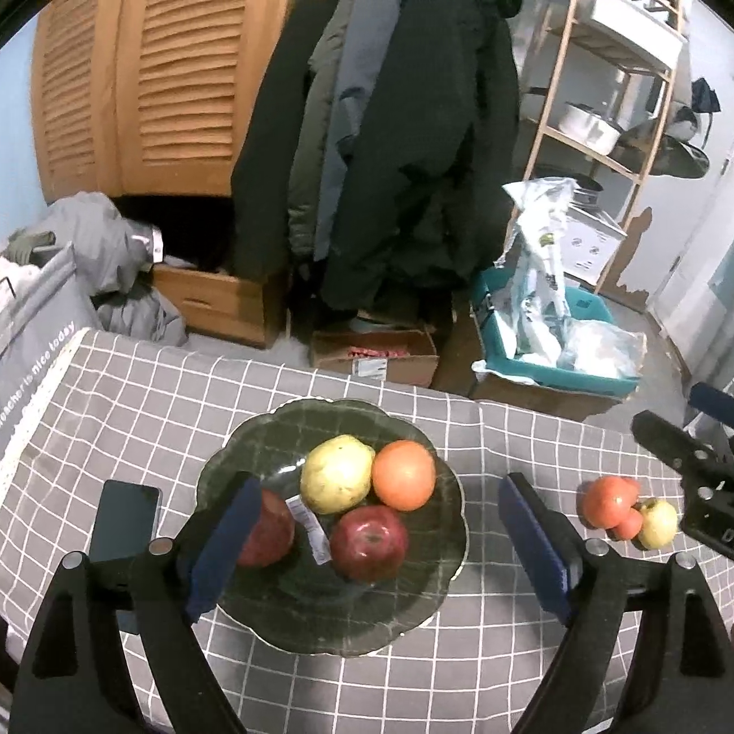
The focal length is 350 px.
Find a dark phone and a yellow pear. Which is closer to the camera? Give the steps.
Dark phone: at (123, 520), depth ~ 26.1 cm
Yellow pear: at (336, 473), depth ~ 29.0 cm
Comparison: 26.1 < 29.0
Closer: dark phone
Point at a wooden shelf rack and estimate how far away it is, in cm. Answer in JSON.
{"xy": [594, 157], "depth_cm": 53.3}
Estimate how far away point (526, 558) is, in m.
0.083
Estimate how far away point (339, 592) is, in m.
0.276
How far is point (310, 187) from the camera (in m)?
0.470
